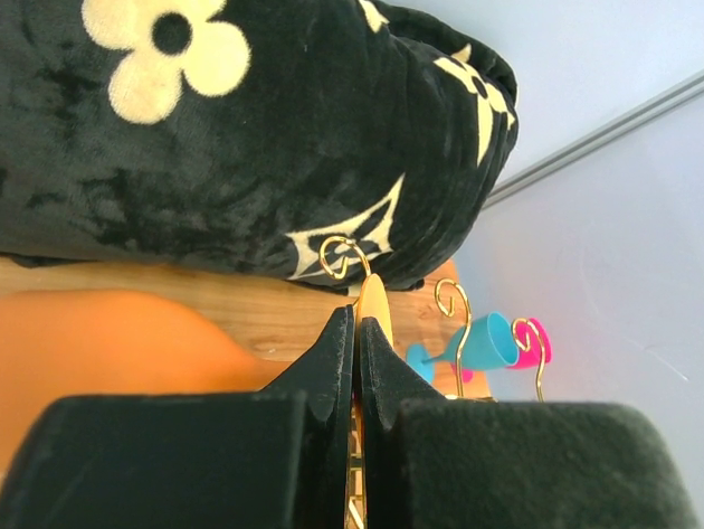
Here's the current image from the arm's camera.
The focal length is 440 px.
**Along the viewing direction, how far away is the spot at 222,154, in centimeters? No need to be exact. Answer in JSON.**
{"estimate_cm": 34}

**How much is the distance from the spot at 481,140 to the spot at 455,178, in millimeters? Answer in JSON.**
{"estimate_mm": 65}

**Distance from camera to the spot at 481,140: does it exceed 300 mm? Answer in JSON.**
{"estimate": true}

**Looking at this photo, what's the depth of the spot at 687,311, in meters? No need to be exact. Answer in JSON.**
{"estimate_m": 0.73}

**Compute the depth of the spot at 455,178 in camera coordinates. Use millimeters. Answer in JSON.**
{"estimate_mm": 498}

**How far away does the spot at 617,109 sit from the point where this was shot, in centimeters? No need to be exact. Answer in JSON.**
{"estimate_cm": 81}

